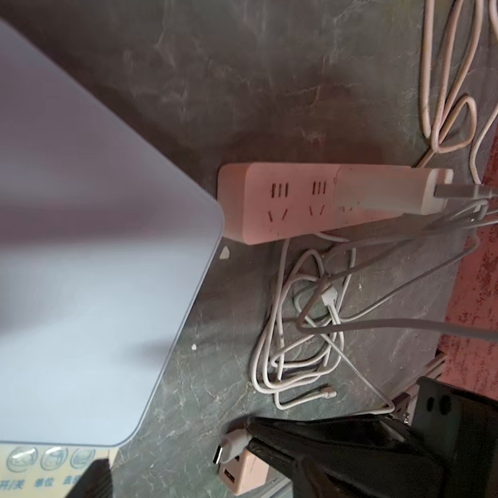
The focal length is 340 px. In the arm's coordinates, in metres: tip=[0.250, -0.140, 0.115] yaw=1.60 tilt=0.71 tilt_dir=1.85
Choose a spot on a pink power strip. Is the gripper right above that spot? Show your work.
Pink power strip: pixel (296, 200)
Where the gripper would land: (97, 366)
Offset right in the image ≈ 0.144 m
Offset up in the image ≈ 0.060 m
Image right, in the arm's axes = (cos(yaw), sin(yaw)) = (cos(1.60), sin(1.60)) = (-0.029, 1.000)
Image up, in the arm's axes = (-sin(yaw), cos(yaw)) = (-1.000, -0.029)
Move = offset right × image right + offset up × image up = 0.144 × (-0.029, 1.000) + 0.060 × (-1.000, -0.029) = (-0.064, 0.142) m
New position = tip + move = (0.250, -0.140) + (-0.064, 0.142) = (0.186, 0.002) m
Distance to move = √((-0.064)² + 0.142²) = 0.156 m
Lined up (within 0.02 m)? 0.156 ≥ 0.02, so no
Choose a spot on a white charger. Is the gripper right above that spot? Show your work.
White charger: pixel (390, 190)
Where the gripper would land: (97, 366)
Offset right in the image ≈ 0.186 m
Offset up in the image ≈ 0.066 m
Image right, in the arm's axes = (cos(yaw), sin(yaw)) = (cos(1.60), sin(1.60)) = (-0.029, 1.000)
Image up, in the arm's axes = (-sin(yaw), cos(yaw)) = (-1.000, -0.029)
Move = offset right × image right + offset up × image up = 0.186 × (-0.029, 1.000) + 0.066 × (-1.000, -0.029) = (-0.071, 0.184) m
New position = tip + move = (0.250, -0.140) + (-0.071, 0.184) = (0.179, 0.044) m
Distance to move = √((-0.071)² + 0.184²) = 0.197 m
Lined up (within 0.02 m)? 0.197 ≥ 0.02, so no
